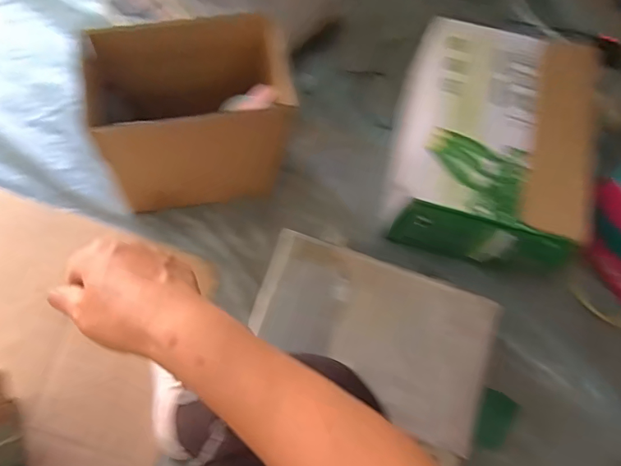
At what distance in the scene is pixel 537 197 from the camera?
2.515 ft

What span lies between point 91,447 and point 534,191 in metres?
0.77

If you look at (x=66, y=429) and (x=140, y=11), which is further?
(x=140, y=11)

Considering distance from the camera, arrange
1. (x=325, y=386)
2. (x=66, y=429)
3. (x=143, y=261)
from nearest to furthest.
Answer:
(x=325, y=386) → (x=143, y=261) → (x=66, y=429)

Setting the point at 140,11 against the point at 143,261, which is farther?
the point at 140,11

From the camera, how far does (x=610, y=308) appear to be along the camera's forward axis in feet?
2.85

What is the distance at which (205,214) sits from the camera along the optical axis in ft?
2.63

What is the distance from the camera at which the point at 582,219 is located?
755mm

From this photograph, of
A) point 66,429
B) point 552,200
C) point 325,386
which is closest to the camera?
point 325,386

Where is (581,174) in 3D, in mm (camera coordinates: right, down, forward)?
(394, -80, 786)

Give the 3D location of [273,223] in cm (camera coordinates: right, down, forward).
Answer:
(-6.7, -1.5, 81.3)

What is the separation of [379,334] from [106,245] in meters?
0.47

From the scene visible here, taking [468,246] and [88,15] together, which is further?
[88,15]

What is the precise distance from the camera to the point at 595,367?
2.822ft

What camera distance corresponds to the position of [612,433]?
0.82 meters

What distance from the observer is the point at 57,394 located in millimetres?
651

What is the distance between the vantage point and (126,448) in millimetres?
656

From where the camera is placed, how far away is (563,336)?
0.88 meters

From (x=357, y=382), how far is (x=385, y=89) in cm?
73.3

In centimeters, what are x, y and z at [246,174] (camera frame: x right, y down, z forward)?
(-10.3, -8.8, 74.0)

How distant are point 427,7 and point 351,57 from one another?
0.18 m

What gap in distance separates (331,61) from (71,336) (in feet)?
2.35

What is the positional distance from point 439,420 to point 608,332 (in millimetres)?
386
